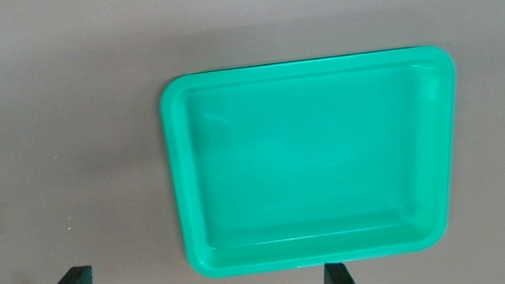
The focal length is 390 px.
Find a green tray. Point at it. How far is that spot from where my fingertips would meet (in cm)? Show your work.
Where the fingertips would meet: at (208, 271), depth ≈ 16.4 cm
Green tray: at (314, 161), depth ≈ 49.0 cm
Forward = object depth - fingertip depth = 49.0 - 16.4 = 32.6 cm
Right of the fingertips ≈ 11.1 cm
Down from the fingertips ≈ -1.8 cm
Distance = √(forward² + right² + down²) = √(32.6² + 11.1² + (-1.8)²) = 34.5 cm
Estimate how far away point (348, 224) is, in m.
0.518
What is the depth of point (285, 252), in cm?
50.7
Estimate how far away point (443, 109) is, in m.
0.453
